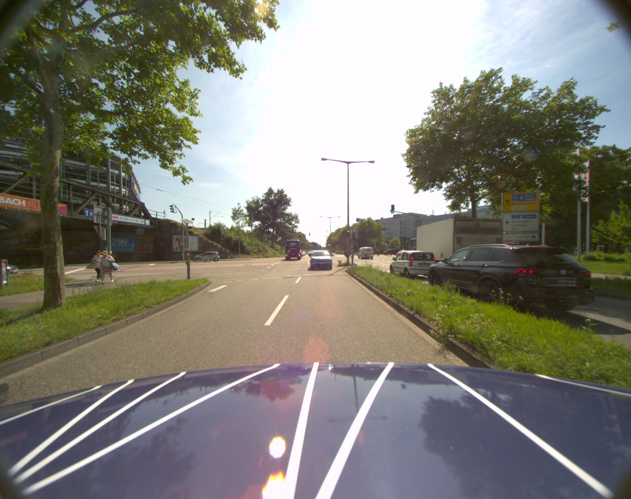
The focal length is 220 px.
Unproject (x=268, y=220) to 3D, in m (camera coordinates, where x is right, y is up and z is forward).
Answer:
(-14.62, 9.37, 66.95)

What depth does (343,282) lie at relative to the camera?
11449mm

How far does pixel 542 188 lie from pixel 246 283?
18208 mm

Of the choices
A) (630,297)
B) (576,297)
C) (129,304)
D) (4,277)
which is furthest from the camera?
(4,277)

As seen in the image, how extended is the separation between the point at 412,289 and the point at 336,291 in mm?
2930

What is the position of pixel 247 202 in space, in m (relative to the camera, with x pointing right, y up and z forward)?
(-21.17, 15.23, 67.73)

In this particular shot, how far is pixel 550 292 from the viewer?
4766 millimetres

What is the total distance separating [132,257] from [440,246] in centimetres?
3909

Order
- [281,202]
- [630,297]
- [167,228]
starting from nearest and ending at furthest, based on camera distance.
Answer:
[630,297]
[167,228]
[281,202]

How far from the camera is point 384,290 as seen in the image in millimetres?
6995

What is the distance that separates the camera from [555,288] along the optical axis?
4700 mm

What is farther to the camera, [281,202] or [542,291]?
[281,202]

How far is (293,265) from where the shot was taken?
79.8ft

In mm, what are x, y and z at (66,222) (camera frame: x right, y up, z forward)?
(-28987, 3445, 25640)

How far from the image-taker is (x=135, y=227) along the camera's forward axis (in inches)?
1312

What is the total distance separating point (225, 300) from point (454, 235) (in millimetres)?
11510

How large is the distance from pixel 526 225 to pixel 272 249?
156ft

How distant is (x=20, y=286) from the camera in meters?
9.59

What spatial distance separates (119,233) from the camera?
102ft

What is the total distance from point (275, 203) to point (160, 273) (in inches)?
2136

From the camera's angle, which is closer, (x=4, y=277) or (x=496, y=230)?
(x=4, y=277)

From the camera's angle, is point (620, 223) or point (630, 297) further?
point (620, 223)

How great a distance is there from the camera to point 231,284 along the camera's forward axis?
457 inches
